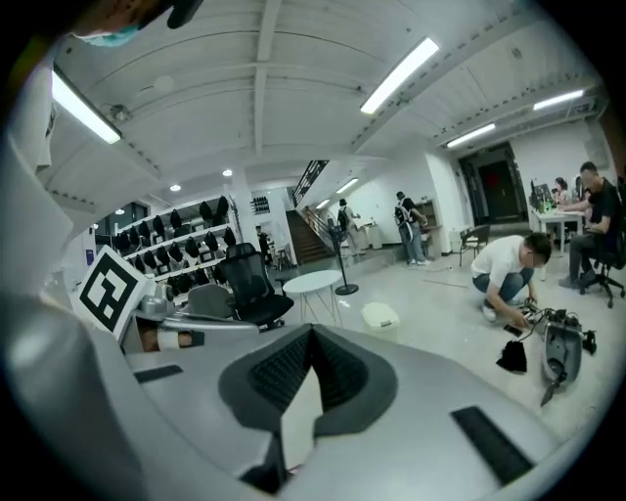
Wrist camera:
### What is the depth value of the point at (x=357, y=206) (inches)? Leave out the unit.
203.9

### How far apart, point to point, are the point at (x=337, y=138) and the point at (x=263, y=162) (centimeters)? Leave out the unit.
156.8

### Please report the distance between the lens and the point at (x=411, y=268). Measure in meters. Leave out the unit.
2.681

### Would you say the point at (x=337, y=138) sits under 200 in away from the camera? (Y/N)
Y

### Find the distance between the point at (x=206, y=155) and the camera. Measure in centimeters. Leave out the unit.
195.9

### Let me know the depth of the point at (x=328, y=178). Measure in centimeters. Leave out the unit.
445.6

